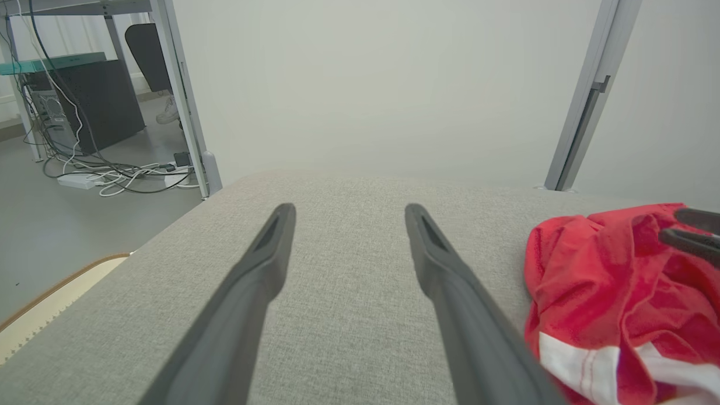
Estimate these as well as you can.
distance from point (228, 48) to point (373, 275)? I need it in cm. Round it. Close to 74 centimetres.
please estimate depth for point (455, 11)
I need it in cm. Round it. 56 centimetres.
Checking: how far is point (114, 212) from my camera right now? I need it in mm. Maybe 1065 millimetres.
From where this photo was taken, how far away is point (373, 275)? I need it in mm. Its depth is about 266 millimetres.
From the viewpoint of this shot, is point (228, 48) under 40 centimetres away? Nope.
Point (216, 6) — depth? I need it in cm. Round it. Close to 67 centimetres.
